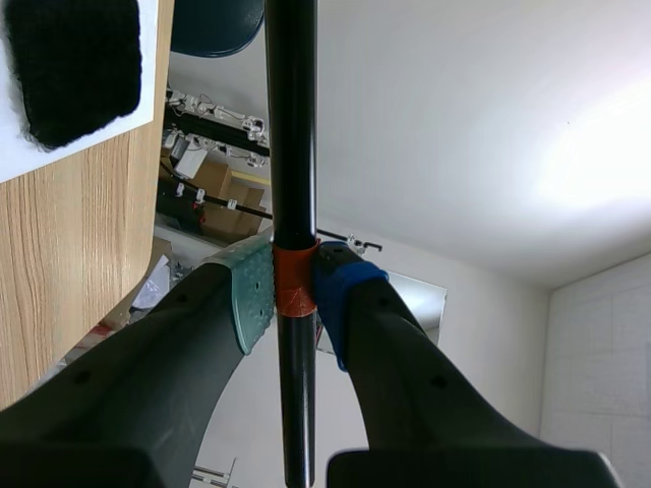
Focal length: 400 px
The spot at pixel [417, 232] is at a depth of 2.399 m.
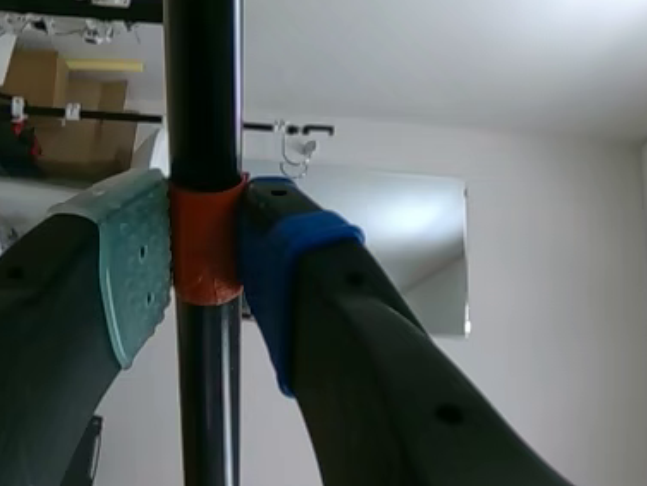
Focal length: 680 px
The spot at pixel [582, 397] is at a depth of 2.470 m.
